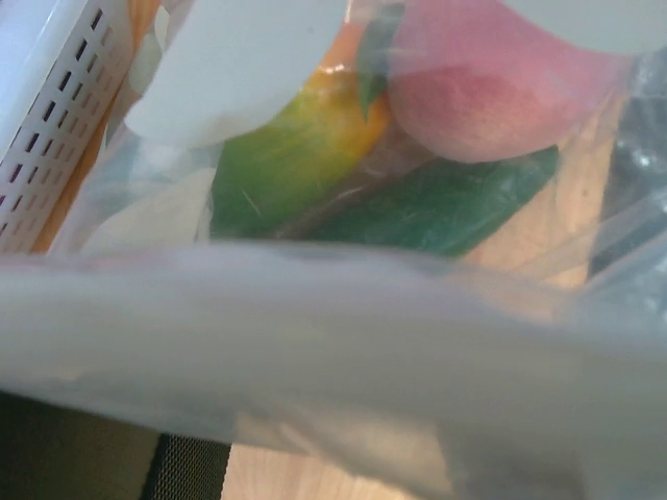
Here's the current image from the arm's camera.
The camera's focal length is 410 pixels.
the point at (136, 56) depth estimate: 17.7cm.
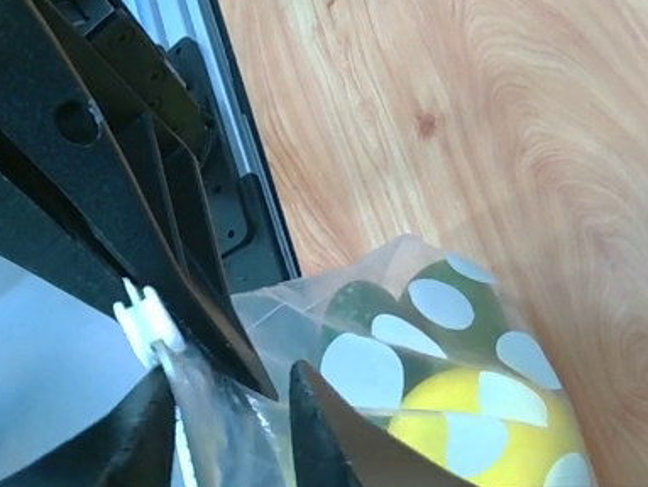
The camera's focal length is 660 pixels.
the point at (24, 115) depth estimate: 11.7cm.
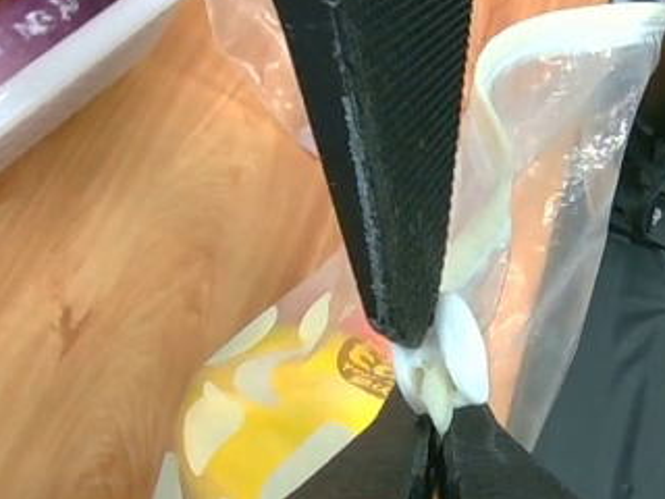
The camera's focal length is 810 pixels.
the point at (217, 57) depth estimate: 44.9cm.
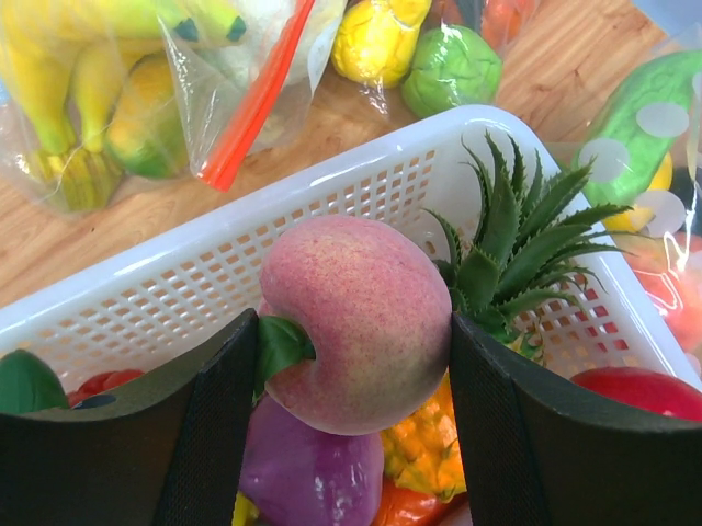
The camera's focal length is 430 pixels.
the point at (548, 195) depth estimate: 19.7cm.
